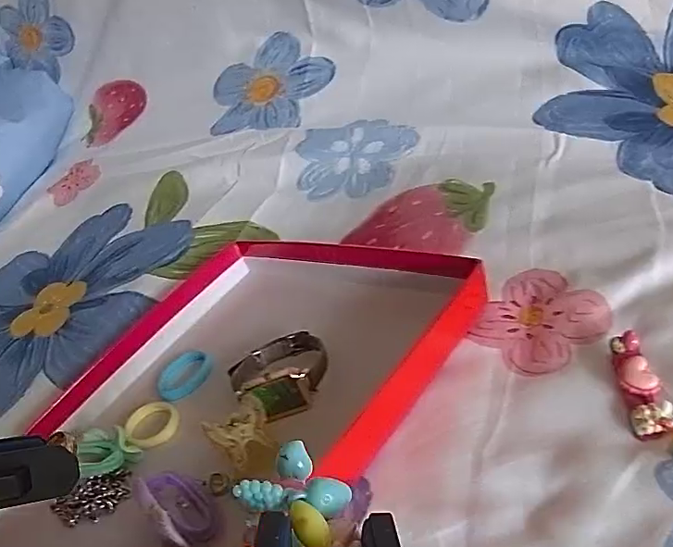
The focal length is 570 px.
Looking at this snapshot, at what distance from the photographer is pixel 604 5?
457 millimetres

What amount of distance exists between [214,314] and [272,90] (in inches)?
11.71

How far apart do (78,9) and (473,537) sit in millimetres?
770

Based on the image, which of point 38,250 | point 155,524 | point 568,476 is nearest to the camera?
point 568,476

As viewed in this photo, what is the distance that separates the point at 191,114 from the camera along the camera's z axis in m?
0.643

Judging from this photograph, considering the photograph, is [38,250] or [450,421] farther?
[38,250]

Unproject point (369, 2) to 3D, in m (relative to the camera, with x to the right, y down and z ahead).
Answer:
(0.035, -0.279, 0.534)

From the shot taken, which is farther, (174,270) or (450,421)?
(174,270)

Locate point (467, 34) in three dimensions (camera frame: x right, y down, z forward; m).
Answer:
(0.126, -0.238, 0.517)

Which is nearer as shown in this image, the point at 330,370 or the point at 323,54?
the point at 330,370

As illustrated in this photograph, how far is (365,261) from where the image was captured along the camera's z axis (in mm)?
368

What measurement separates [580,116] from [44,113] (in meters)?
0.671

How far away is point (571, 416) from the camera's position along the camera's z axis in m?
0.242

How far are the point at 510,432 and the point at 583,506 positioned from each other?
52 mm

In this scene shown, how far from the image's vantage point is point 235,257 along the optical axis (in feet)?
1.457

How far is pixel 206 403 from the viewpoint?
325 millimetres

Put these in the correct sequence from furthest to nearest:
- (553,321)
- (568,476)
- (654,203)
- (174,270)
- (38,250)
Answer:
1. (38,250)
2. (174,270)
3. (654,203)
4. (553,321)
5. (568,476)

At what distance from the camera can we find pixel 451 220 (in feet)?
1.293

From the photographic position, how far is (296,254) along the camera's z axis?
1.343 ft

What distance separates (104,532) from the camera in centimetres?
26.2

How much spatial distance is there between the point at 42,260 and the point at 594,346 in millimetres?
531

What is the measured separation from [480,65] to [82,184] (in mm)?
470

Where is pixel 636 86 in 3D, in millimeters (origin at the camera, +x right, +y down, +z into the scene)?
(271, -183, 454)
